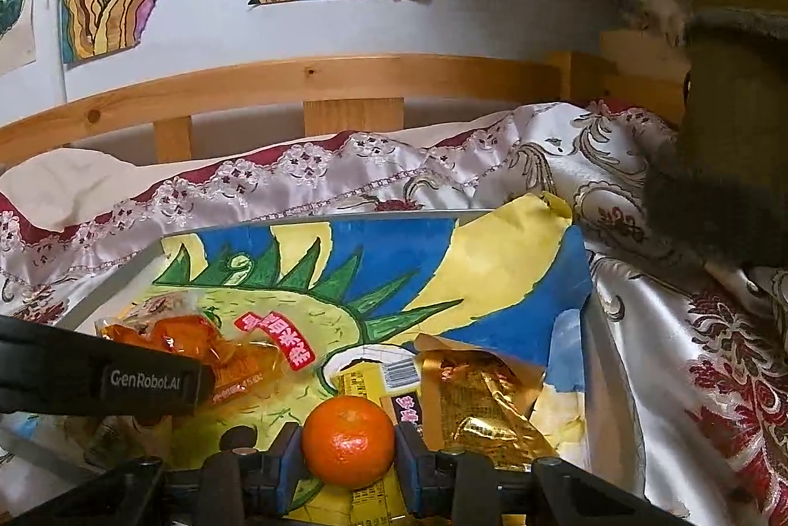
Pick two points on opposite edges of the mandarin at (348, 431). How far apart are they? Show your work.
Actual span ≈ 2.9 cm
Edges: (344, 487), (352, 396)
Span in the image = √((352 - 344)² + (487 - 396)²) = 91 px
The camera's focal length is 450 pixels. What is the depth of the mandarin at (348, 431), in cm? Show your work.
Distance = focal length × actual span / span in the image = 450 × 2.9 / 91 = 14.3 cm
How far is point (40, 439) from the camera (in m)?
0.19
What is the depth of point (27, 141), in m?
0.46
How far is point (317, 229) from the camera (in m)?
0.35
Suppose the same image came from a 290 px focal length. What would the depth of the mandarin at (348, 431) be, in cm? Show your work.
Distance = focal length × actual span / span in the image = 290 × 2.9 / 91 = 9.2 cm
